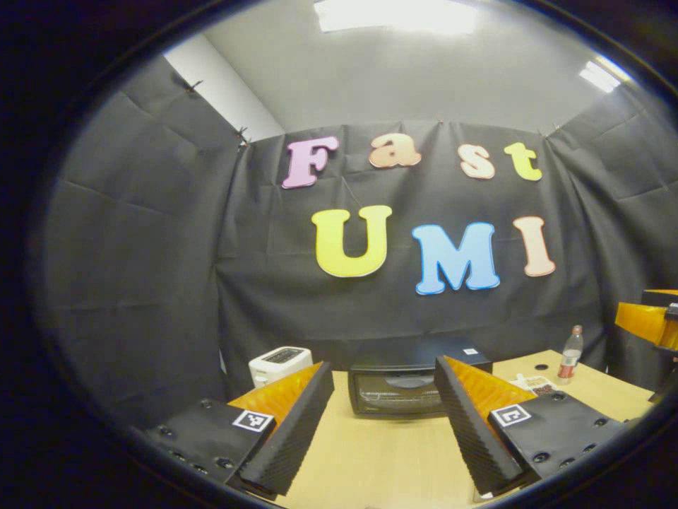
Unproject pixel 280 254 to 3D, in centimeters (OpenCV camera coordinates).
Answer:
(-27.7, 0.1, 103.0)

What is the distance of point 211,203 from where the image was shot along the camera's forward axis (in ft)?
3.33

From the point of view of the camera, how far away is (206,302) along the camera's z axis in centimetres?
90.6

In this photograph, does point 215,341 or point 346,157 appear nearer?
point 215,341

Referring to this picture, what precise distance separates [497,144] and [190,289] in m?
1.81

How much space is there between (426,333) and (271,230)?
2.921 feet

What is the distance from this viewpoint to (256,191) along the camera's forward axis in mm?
1168

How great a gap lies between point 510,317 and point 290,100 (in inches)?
111.55

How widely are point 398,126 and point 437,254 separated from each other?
0.92 meters

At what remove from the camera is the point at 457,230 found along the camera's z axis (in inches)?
34.72

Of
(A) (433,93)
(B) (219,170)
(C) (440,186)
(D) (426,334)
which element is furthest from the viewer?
(A) (433,93)

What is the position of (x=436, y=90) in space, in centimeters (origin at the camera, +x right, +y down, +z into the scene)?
(82.2, -180.7, 145.6)

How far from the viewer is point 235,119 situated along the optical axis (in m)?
1.51

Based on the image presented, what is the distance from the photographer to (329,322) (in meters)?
0.92

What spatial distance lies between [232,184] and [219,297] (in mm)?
709

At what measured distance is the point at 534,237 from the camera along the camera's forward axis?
2.505 feet

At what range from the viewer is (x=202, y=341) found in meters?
0.82

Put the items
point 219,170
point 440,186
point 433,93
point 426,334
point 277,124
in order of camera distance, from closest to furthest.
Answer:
point 426,334, point 440,186, point 219,170, point 433,93, point 277,124

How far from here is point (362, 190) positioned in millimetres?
1042

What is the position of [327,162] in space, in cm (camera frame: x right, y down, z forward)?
(-8.1, -57.4, 115.4)

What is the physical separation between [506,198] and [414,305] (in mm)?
753

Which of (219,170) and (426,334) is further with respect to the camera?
(219,170)
